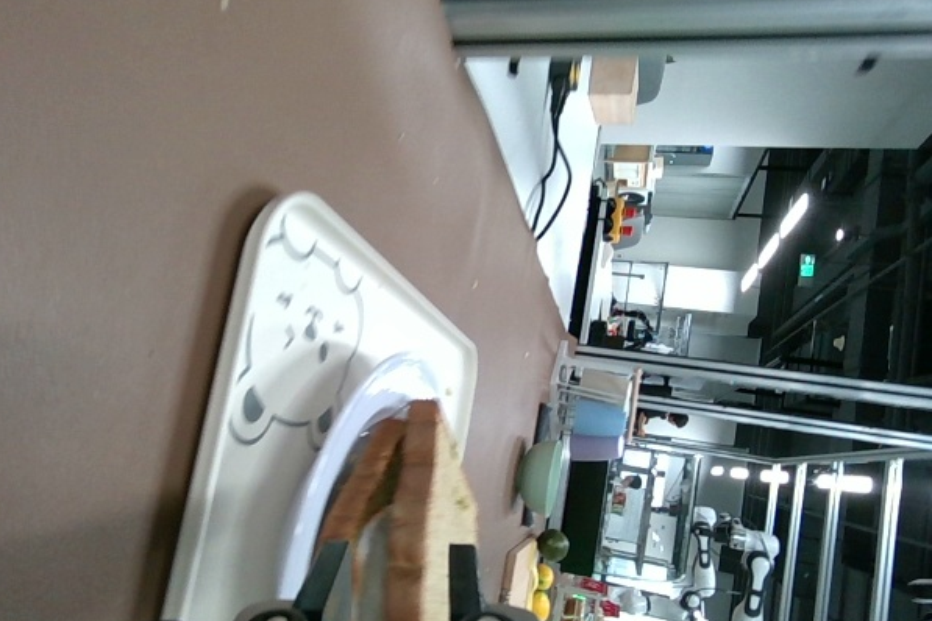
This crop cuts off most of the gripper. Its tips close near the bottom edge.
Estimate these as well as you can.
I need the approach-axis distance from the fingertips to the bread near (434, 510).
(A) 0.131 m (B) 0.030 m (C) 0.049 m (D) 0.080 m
(A)
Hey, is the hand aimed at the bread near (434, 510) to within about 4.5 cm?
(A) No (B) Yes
(B)
